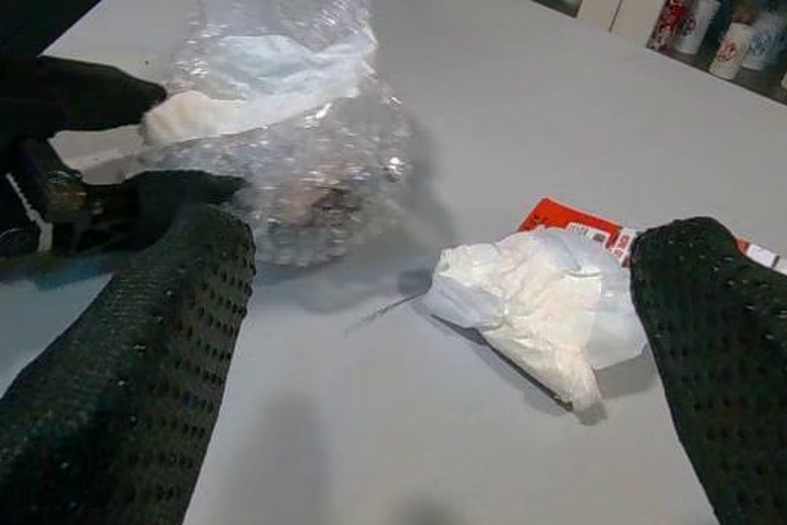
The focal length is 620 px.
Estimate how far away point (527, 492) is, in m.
0.169
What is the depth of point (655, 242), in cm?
9.2
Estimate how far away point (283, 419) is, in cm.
17.4
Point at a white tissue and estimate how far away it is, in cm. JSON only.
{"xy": [545, 294], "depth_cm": 20.2}
